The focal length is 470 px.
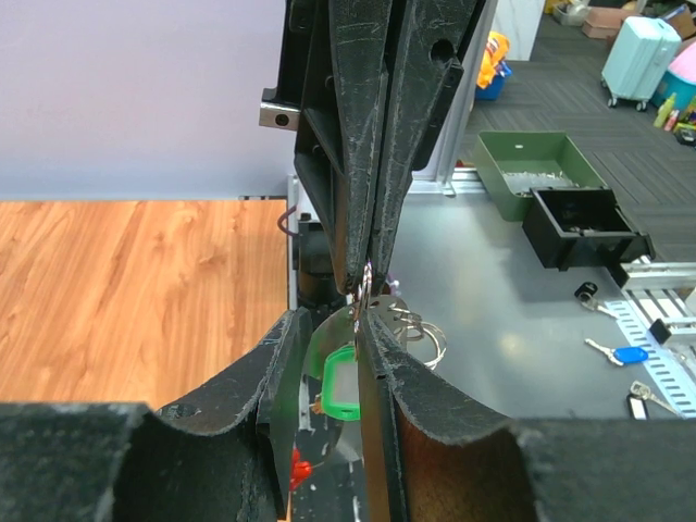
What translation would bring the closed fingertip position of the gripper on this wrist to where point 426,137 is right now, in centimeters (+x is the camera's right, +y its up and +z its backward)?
(3.4, 6.2, -1.8)

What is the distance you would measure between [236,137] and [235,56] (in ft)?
0.459

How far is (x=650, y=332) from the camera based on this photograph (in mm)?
670

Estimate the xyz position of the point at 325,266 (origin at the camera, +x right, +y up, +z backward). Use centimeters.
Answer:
(-2.7, -0.7, -56.2)

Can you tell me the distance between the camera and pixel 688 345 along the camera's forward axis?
0.658 metres

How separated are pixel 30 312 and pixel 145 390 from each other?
0.215 metres

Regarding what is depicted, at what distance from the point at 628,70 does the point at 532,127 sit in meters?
0.869

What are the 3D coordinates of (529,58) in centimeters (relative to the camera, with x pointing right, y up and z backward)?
(150.1, 168.5, -394.9)

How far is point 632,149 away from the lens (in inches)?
114.50

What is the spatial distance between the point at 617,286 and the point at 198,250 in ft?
2.136

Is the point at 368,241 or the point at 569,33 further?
the point at 569,33

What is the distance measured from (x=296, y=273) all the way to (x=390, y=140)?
21.95 inches

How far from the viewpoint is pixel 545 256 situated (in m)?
0.752

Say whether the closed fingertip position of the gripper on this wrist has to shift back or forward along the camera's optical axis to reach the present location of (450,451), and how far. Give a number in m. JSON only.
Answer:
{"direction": "back", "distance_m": 0.106}

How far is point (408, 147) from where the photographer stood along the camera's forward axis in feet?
0.500

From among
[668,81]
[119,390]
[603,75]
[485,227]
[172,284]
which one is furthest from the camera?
[603,75]

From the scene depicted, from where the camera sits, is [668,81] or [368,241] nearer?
[368,241]

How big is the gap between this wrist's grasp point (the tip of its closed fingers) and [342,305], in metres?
0.507

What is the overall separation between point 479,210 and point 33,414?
0.868 m

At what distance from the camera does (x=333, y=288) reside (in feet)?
2.050

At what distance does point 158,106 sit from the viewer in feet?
2.516

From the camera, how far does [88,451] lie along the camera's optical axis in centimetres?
3.1

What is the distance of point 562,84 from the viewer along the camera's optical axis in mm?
3583

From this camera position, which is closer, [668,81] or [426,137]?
[426,137]

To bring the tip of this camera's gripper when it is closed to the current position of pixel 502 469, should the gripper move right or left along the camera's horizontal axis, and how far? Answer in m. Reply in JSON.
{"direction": "right", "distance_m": 0.018}

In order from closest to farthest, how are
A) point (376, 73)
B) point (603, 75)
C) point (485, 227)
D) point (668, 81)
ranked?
point (376, 73), point (485, 227), point (668, 81), point (603, 75)

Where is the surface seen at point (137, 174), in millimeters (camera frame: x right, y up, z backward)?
(-386, 158, -848)
